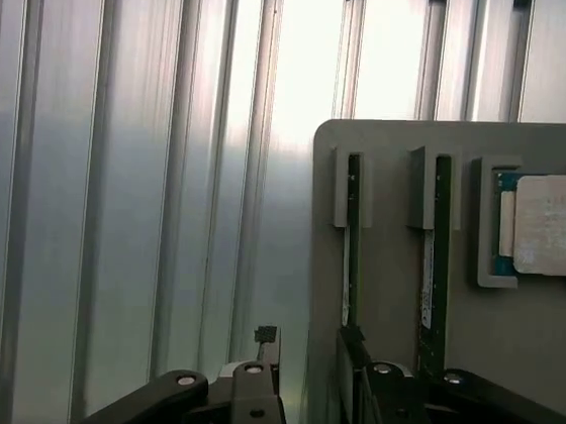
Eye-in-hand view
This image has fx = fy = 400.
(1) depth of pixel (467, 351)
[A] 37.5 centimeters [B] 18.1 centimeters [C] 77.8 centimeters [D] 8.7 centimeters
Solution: B
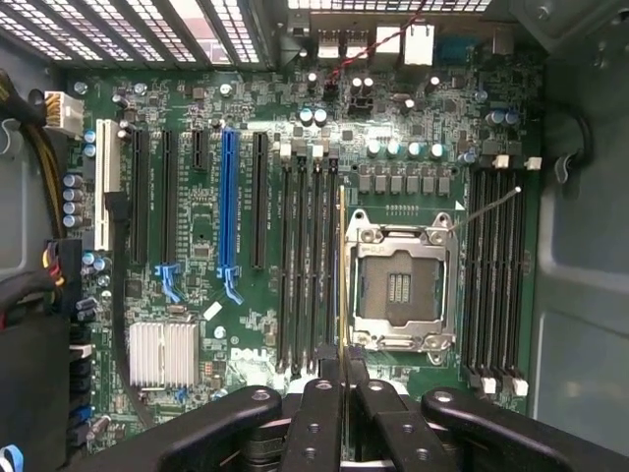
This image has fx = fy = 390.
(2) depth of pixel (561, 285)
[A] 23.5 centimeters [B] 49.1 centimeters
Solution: A
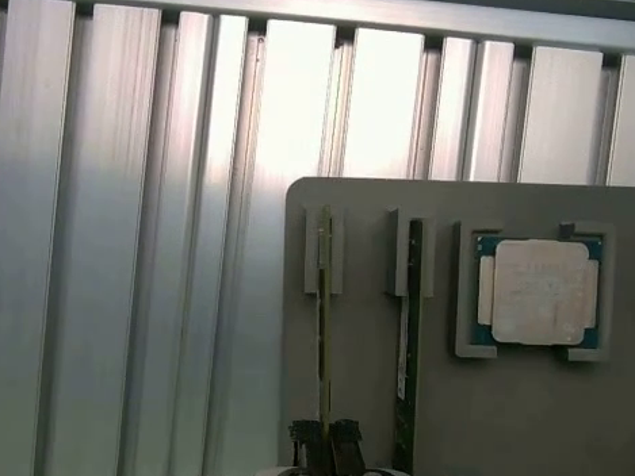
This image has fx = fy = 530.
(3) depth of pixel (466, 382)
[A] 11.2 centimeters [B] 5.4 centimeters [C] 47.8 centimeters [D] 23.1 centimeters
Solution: D
